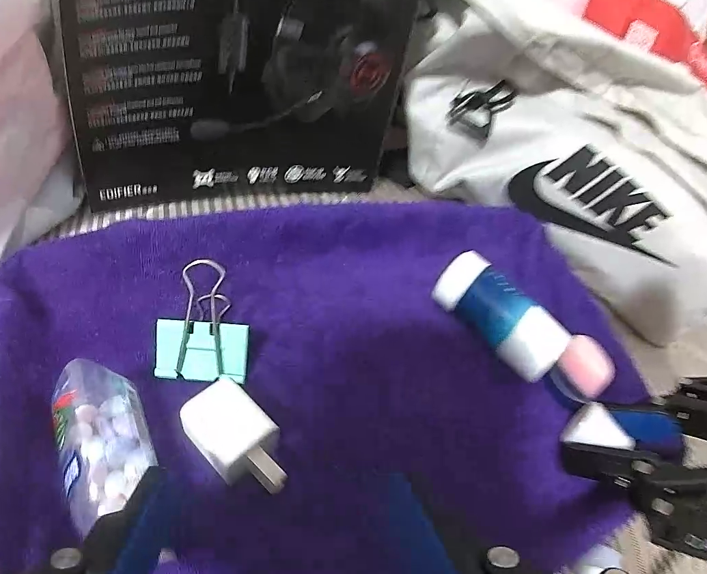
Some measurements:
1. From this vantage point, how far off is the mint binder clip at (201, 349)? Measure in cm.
17 cm
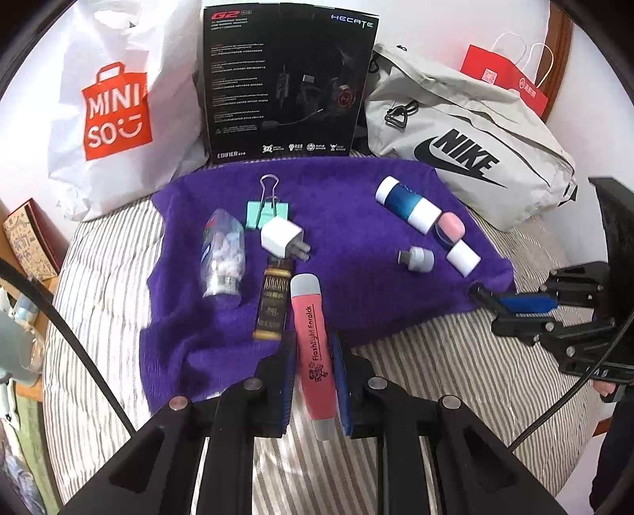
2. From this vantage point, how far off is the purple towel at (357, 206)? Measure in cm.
27 cm
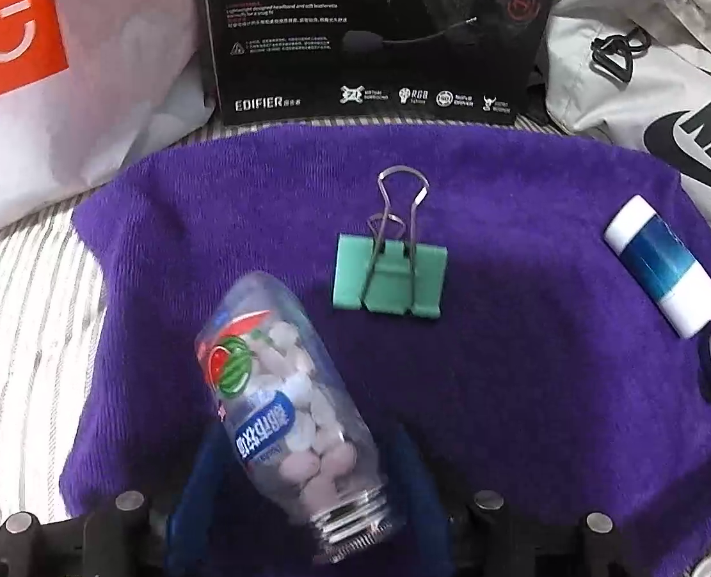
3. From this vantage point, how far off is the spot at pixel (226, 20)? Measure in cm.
17 cm
